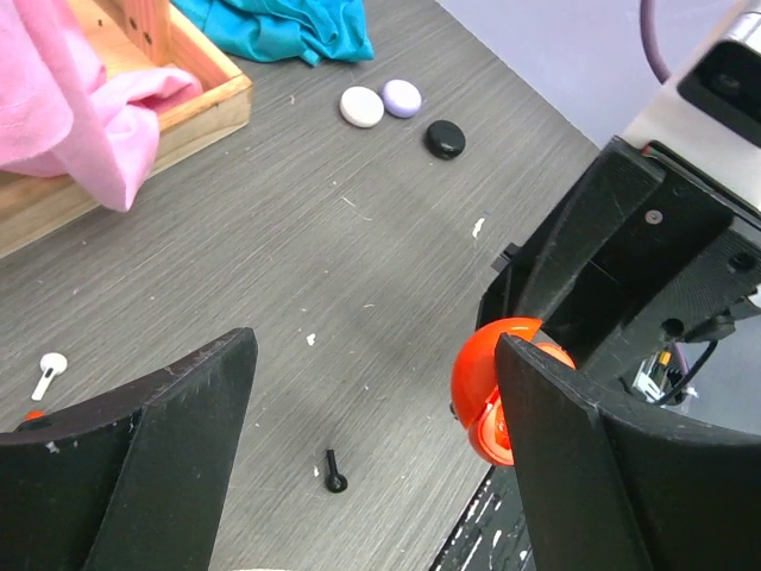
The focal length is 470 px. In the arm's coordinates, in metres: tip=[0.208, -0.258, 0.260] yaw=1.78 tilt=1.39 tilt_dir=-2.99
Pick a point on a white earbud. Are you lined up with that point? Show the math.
White earbud: pixel (50, 371)
Going straight down, the gripper lands at: (272, 455)
Gap right in the image ≈ -0.158 m
Gap up in the image ≈ 0.044 m
Image right, in the arm's axes = (cos(yaw), sin(yaw)) = (cos(1.78), sin(1.78)) = (-0.208, 0.978)
Image up, in the arm's axes = (-sin(yaw), cos(yaw)) = (-0.978, -0.208)
Move = gap right · image right + gap up · image up = -0.158 · (-0.208, 0.978) + 0.044 · (-0.978, -0.208) = (-0.010, -0.164) m
Target = tip + move = (0.208, -0.258) + (-0.010, -0.164) = (0.198, -0.422) m
Distance to move = √((-0.010)² + (-0.164)²) = 0.164 m
Lined up (within 0.02 m)? 0.164 ≥ 0.02, so no
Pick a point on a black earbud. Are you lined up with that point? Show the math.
Black earbud: pixel (335, 471)
Going straight down, the gripper lands at: (272, 455)
Gap right in the image ≈ 0.048 m
Gap up in the image ≈ -0.010 m
Image right, in the arm's axes = (cos(yaw), sin(yaw)) = (cos(1.78), sin(1.78)) = (-0.208, 0.978)
Image up, in the arm's axes = (-sin(yaw), cos(yaw)) = (-0.978, -0.208)
Move = gap right · image right + gap up · image up = 0.048 · (-0.208, 0.978) + (-0.010) · (-0.978, -0.208) = (0.000, 0.049) m
Target = tip + move = (0.208, -0.258) + (0.000, 0.049) = (0.208, -0.209) m
Distance to move = √(0.000² + 0.049²) = 0.049 m
Lined up (within 0.02 m)? 0.049 ≥ 0.02, so no
